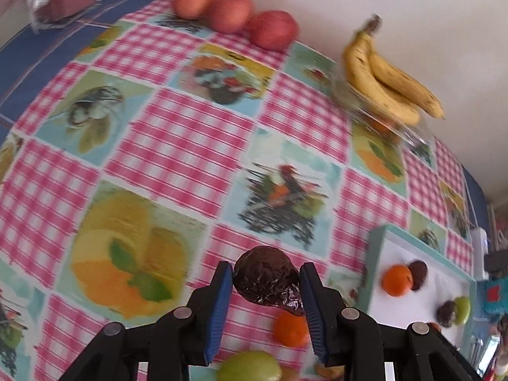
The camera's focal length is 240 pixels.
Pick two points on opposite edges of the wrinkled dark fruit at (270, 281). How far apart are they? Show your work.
True span ≈ 3.0 cm
Endpoints: (264, 306), (280, 250)
Span in pixels = √((280 - 264)² + (306 - 250)²) = 58 px
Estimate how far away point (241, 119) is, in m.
0.25
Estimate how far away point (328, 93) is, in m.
0.33
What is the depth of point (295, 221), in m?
0.24
